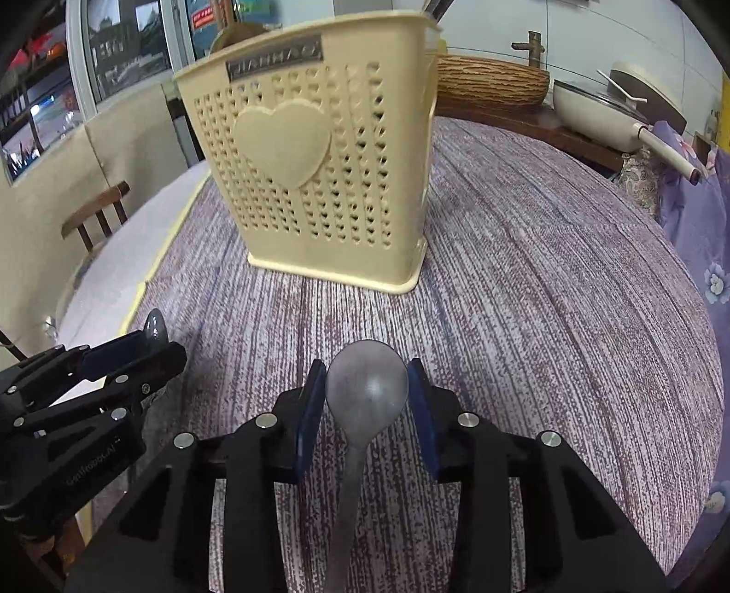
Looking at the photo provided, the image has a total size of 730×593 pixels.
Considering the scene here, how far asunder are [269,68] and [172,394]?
0.184 meters

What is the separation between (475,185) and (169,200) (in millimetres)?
405

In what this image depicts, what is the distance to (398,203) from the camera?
131mm

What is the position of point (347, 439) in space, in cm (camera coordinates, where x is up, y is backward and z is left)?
(-5.8, -10.5, 0.7)

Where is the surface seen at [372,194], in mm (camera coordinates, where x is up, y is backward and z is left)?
(49, -130, -4)

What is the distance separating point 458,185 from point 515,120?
0.438m

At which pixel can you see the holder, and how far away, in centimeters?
(314, 168), 12.6 centimeters

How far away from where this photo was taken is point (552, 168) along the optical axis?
30.4 centimetres

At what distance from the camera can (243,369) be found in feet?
0.491

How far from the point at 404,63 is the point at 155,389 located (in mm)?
175

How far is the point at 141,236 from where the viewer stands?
0.889ft

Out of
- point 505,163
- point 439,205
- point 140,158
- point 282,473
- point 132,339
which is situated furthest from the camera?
point 140,158

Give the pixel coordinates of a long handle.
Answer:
(668, 154)

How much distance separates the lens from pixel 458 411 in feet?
0.268

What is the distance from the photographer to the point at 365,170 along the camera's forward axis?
0.122 m

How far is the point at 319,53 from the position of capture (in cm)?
7.9

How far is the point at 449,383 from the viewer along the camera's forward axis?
0.444ft

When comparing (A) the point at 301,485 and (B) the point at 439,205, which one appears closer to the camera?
(A) the point at 301,485

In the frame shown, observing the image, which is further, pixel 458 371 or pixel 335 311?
pixel 335 311
